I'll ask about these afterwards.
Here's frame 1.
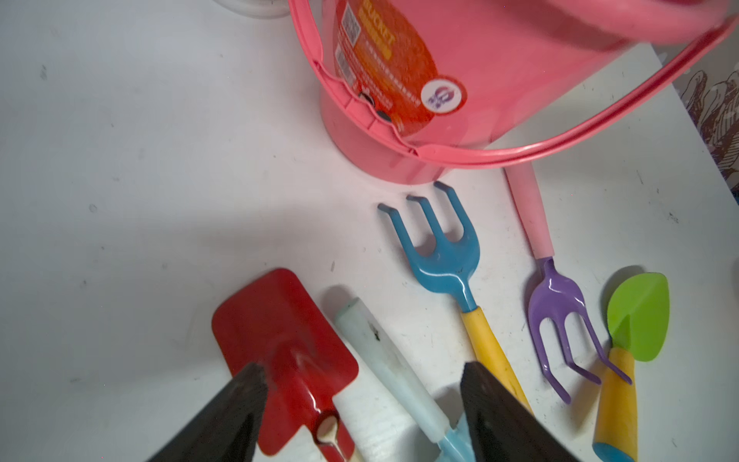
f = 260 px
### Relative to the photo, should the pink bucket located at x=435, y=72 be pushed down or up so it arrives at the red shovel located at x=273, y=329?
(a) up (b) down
(b)

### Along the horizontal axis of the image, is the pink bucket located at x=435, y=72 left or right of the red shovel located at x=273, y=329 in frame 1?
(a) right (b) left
(a)

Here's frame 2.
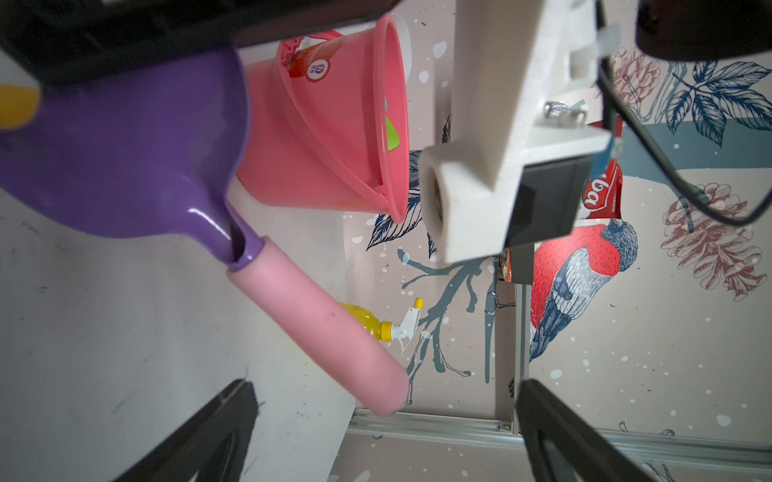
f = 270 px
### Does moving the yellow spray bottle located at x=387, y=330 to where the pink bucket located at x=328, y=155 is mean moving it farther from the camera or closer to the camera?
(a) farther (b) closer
(b)

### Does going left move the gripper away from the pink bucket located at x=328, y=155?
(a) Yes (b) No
(b)

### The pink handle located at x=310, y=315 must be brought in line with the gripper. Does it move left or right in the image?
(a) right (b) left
(a)

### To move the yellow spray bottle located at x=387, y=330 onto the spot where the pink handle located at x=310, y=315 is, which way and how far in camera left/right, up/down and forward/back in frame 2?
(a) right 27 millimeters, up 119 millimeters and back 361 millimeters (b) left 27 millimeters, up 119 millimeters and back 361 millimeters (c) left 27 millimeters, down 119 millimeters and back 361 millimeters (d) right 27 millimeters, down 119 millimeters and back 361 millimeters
(b)

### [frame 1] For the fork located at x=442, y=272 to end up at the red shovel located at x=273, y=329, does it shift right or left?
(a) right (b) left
(b)

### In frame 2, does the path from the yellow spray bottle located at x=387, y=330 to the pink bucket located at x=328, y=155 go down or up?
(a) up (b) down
(a)

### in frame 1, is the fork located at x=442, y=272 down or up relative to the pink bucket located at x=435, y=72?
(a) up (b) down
(b)

